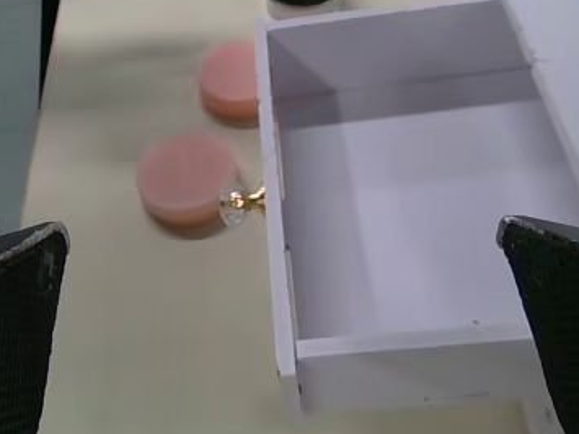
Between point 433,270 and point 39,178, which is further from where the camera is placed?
point 39,178

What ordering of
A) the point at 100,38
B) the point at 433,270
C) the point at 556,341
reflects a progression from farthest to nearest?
the point at 100,38 → the point at 433,270 → the point at 556,341

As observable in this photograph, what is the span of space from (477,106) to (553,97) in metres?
0.06

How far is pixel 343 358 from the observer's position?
17.3cm

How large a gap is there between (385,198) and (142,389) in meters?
0.14

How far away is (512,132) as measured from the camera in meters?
0.26

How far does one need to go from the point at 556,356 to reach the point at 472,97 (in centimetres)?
19.4

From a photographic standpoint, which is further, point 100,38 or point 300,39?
point 100,38

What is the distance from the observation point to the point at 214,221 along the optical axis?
342 millimetres

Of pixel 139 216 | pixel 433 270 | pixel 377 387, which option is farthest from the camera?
pixel 139 216

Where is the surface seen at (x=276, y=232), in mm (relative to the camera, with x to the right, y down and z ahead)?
(-4, 4, 198)

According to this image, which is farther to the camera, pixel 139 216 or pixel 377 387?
pixel 139 216

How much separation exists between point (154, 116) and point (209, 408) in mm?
185

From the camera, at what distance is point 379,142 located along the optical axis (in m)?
0.26

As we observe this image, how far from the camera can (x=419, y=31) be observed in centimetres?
26.1

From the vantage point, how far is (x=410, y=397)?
0.19 metres

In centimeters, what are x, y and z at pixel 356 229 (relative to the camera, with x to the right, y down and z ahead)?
(2.4, 0.4, 24.0)

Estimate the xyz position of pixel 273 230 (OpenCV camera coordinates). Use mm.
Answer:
(-5, 4, 199)

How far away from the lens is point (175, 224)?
0.34 meters

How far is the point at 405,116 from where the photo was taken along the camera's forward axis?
0.27m

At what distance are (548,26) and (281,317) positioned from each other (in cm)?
14.1

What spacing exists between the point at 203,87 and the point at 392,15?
155 mm

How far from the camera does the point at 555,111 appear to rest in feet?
0.69
